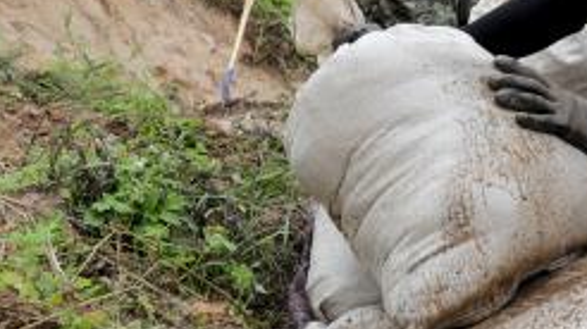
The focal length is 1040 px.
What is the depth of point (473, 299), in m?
1.148
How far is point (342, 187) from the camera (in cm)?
128.6
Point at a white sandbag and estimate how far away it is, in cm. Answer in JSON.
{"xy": [447, 179], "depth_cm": 117.8}
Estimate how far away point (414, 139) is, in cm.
122.9
